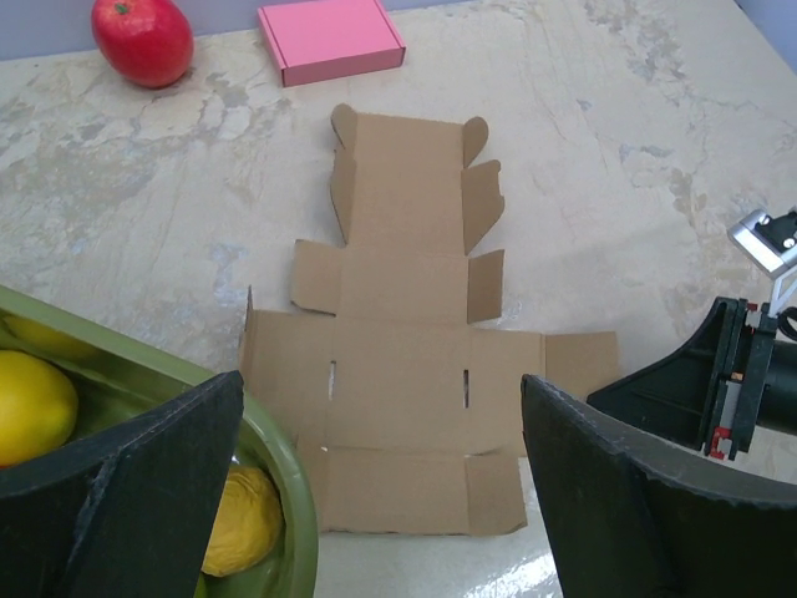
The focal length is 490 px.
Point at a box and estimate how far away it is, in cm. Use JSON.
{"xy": [319, 40], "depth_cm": 47.2}
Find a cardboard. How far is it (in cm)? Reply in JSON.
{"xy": [394, 395], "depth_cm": 37.7}
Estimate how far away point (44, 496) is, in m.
0.066
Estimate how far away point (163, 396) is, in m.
0.267
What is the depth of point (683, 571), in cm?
6.4
